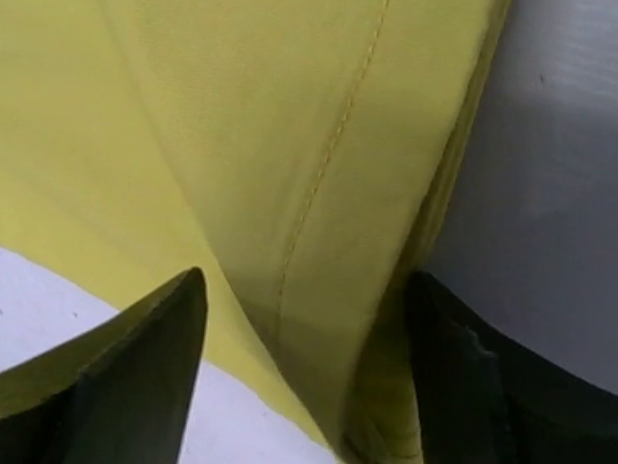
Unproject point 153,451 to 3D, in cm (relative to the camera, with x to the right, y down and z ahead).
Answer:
(-2.7, 3.8, 11.1)

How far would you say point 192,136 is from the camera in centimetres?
17.0

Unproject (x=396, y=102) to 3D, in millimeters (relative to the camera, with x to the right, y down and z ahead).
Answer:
(18, -26, 128)

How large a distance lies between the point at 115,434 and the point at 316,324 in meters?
0.076

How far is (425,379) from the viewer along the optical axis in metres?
0.133

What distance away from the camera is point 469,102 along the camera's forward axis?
11.9 centimetres

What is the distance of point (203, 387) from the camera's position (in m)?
0.224

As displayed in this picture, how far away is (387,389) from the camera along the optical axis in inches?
6.15

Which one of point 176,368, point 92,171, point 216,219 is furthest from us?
point 92,171

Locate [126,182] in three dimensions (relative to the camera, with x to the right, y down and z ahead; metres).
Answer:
(-0.057, -0.016, 0.201)

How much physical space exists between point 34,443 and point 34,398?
1.1cm

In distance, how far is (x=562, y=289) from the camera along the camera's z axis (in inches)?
4.88

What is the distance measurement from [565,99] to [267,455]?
0.159 metres

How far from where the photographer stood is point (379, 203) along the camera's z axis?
139 mm

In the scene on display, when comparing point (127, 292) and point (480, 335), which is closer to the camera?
point (480, 335)

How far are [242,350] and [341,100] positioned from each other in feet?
0.310

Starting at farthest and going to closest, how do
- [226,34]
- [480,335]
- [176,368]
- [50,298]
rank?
[50,298]
[226,34]
[176,368]
[480,335]

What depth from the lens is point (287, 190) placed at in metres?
0.155

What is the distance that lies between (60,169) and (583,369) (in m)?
0.177

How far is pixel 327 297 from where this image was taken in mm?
157

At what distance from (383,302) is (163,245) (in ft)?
0.274

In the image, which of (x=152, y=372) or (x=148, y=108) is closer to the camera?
(x=152, y=372)

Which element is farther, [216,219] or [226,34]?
[216,219]
